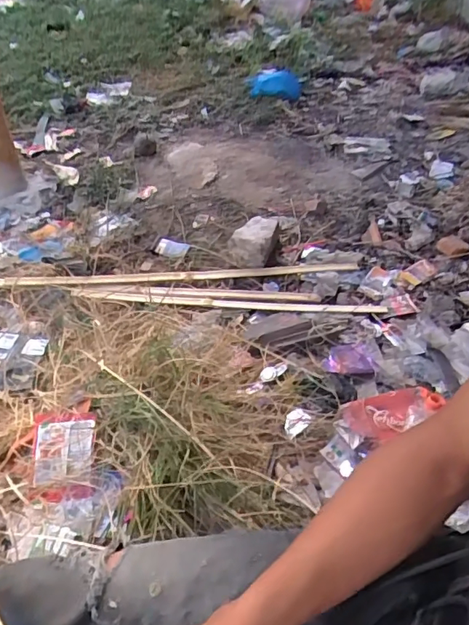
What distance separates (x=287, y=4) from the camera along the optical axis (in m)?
2.262

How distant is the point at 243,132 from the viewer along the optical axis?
1.769m

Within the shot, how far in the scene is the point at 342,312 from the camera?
1.206m

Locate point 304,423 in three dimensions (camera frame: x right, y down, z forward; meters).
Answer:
(0.134, 0.212, 0.957)

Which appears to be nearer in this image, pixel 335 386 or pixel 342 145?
pixel 335 386

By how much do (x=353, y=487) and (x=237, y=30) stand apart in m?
2.242

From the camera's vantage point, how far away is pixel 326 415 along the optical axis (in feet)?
3.164

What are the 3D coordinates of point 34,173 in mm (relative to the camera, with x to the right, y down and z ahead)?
(-619, -431, 1538)

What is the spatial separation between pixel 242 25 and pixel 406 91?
0.801 metres

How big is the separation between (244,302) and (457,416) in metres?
0.837

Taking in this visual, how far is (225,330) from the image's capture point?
3.796ft

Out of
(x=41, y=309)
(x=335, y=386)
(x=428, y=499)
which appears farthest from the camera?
(x=41, y=309)

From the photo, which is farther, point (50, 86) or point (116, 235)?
point (50, 86)

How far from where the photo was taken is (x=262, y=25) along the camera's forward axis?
2.198 meters

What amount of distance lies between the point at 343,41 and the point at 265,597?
2.363 m

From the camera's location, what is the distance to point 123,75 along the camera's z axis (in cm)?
199.9

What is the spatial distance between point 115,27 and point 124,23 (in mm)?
57

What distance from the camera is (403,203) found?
1515 millimetres

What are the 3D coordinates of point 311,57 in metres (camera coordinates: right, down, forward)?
(0.328, -1.084, 2.103)

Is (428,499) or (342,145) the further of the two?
(342,145)

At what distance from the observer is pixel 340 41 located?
2.222m

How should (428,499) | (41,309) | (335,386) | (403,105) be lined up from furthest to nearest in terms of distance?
(403,105) > (41,309) > (335,386) > (428,499)

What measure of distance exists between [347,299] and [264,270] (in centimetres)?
22.3
